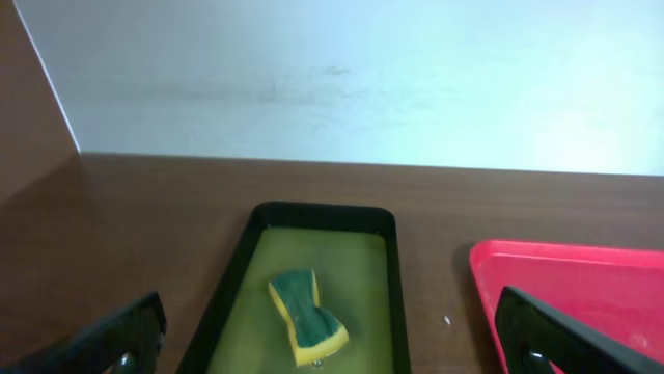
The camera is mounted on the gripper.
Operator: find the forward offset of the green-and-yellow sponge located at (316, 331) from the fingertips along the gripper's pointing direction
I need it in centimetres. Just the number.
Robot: 15.0
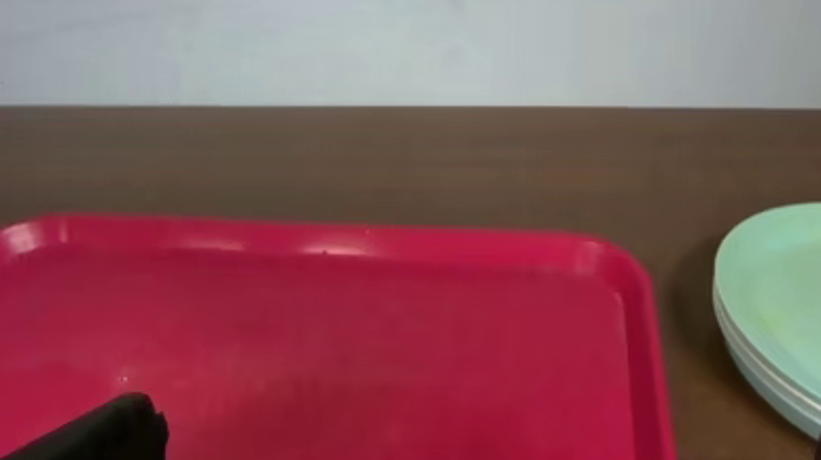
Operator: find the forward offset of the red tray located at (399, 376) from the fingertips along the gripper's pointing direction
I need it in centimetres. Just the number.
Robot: 19.5
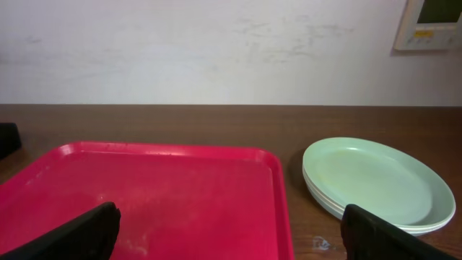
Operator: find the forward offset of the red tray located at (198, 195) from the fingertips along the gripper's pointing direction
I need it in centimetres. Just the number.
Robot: 19.5
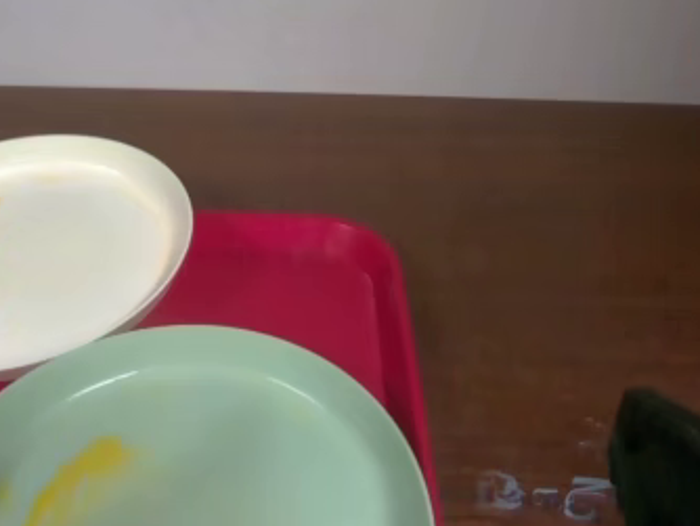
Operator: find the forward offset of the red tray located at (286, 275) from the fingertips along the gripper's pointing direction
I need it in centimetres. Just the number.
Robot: 26.0
